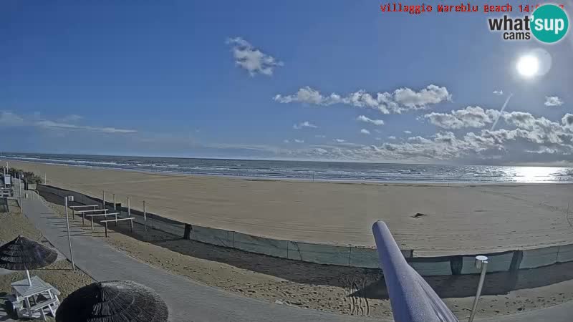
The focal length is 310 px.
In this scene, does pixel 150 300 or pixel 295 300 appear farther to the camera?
pixel 295 300

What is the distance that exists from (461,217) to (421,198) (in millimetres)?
8344

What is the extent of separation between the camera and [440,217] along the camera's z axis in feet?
62.7

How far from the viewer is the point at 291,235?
14125mm

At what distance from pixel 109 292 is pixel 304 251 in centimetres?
658

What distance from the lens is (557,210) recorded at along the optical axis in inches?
906

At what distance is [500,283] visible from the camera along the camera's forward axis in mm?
8797

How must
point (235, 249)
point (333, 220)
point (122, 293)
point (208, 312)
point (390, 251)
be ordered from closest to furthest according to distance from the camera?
point (390, 251), point (122, 293), point (208, 312), point (235, 249), point (333, 220)

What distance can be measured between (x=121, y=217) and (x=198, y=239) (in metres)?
5.82

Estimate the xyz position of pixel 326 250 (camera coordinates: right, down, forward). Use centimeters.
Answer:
(128, 281, 973)

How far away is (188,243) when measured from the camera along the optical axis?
1207 cm

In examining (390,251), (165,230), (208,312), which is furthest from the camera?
(165,230)

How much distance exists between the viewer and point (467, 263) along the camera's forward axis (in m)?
9.12

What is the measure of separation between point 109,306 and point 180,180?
126 ft

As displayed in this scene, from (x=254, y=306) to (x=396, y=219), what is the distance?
537 inches

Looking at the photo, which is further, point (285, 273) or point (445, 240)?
point (445, 240)

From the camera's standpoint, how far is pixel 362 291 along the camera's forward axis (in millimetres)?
8250

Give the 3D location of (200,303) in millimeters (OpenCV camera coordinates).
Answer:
(-1983, 3295, 7148)

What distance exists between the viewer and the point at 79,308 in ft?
13.7

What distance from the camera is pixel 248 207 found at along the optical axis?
21312mm

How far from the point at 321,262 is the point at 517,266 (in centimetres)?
583

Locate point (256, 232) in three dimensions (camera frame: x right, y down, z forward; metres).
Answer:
(-1.41, 3.42, 14.65)
